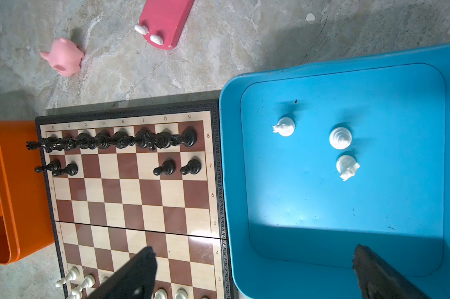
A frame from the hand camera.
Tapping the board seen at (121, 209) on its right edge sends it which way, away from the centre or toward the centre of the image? away from the centre
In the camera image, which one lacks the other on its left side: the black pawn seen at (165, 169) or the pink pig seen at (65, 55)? the pink pig
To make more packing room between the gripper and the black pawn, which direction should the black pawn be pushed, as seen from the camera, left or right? left
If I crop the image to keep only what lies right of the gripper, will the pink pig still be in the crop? no
